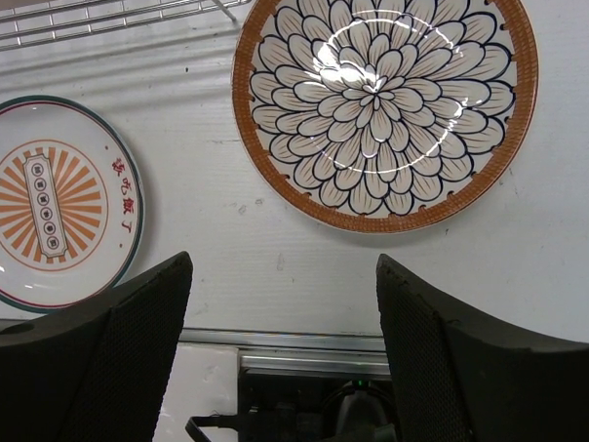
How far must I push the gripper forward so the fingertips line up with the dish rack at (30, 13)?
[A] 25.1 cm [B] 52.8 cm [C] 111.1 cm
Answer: A
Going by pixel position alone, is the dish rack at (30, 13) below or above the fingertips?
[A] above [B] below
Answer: A
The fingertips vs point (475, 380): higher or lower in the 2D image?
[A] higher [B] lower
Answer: A
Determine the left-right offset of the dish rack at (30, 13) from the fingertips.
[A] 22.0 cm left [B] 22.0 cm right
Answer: A
